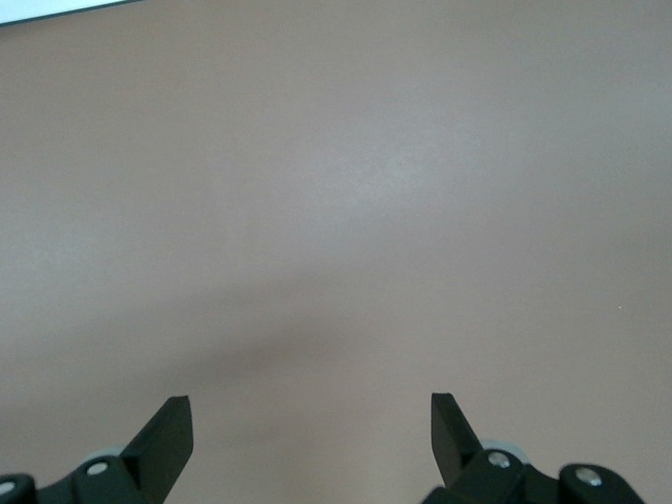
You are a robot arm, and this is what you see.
Please report the distance between the lens and the point at x=269, y=88.
600 millimetres
I'd like to know the distance between the point at x=269, y=88 and the point at x=110, y=153.
255 millimetres
Depth of the point at x=79, y=275 from the viewer?
593 millimetres
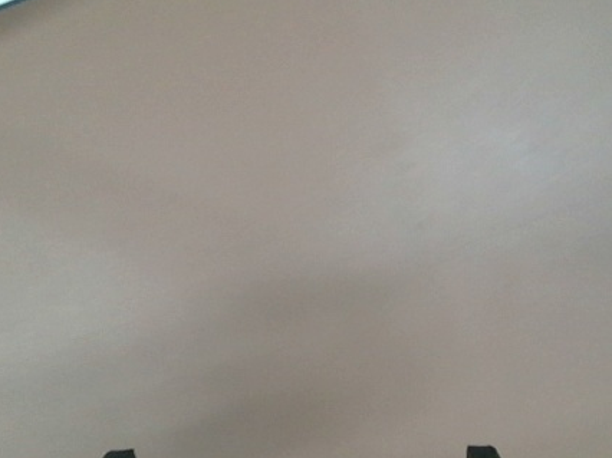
Please report the distance between the lens and the point at x=453, y=59.
434 millimetres
I'd like to know the distance between the point at x=232, y=6 and the point at x=267, y=118.
98 millimetres
Depth of the point at x=391, y=101 from the viewer?
436 millimetres
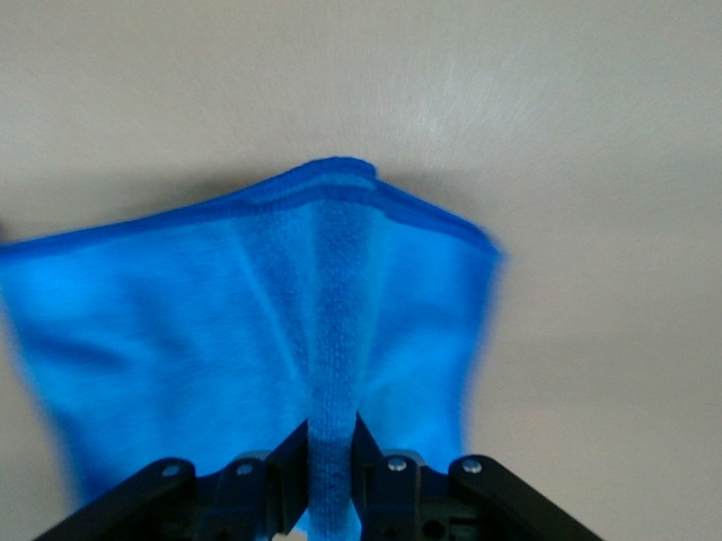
Please report the distance between the lens and the point at x=274, y=169.
188 millimetres
I'd like to know the distance between the point at x=73, y=401 and the point at x=413, y=404.
153 millimetres
Depth of the point at x=11, y=367 from the viewer?
209 millimetres
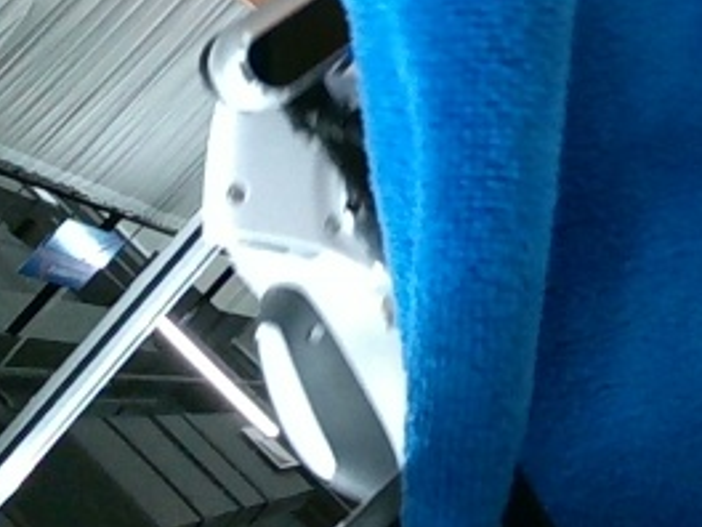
Please report the distance between the lens and the point at x=471, y=475.
131 millimetres
I'd like to know the distance between the point at x=522, y=91 and the point at x=596, y=248.
34 millimetres
Depth of the point at x=522, y=91 from the viewer?
127 millimetres
